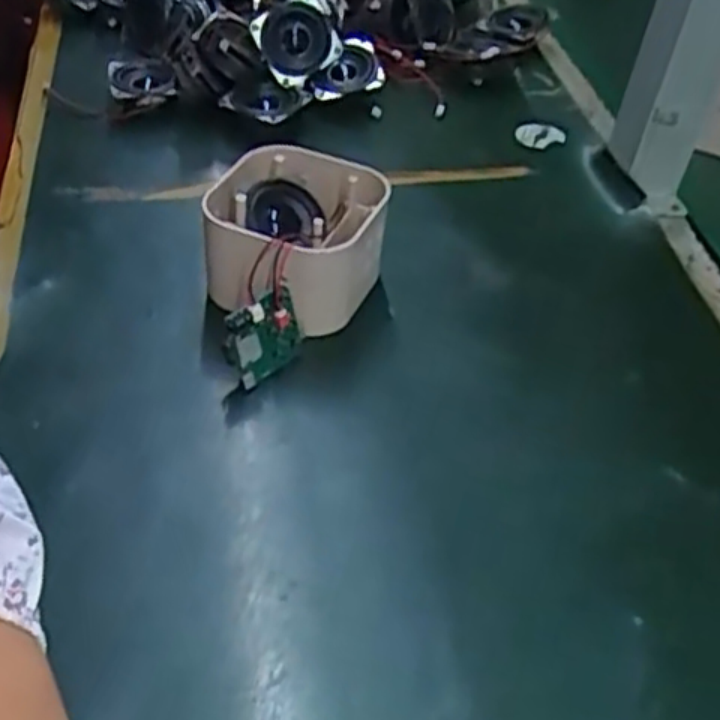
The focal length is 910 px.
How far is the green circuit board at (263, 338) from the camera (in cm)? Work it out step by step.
Endpoints: (228, 357), (297, 319)
True size ≈ 4.0 cm
Apparent size = √((297 - 228)² + (357 - 319)²) = 79 px
Depth = focal length · true size / apparent size = 910 · 4.0 / 79 = 46.1 cm
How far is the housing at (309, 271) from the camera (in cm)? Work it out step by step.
Endpoints: (304, 147), (304, 336)
True size ≈ 10.4 cm
Apparent size = 336 - 147 = 189 px
Depth = focal length · true size / apparent size = 910 · 10.4 / 189 = 50.1 cm
